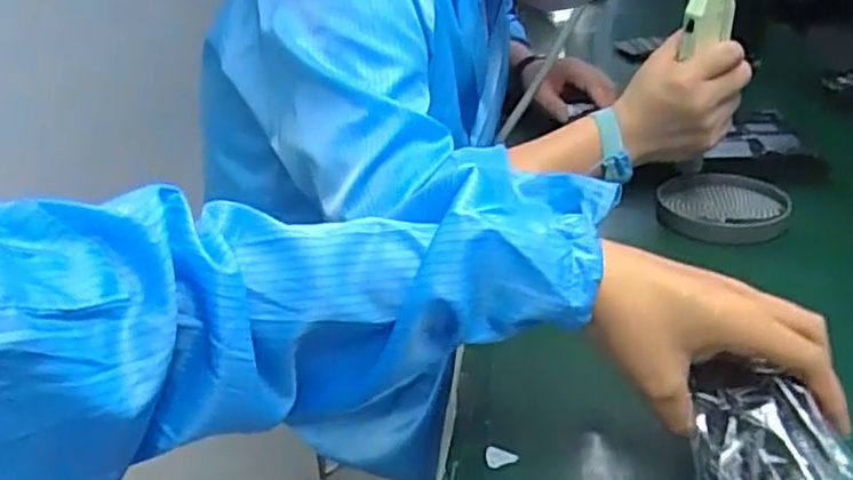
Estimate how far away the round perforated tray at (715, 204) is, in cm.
71.5
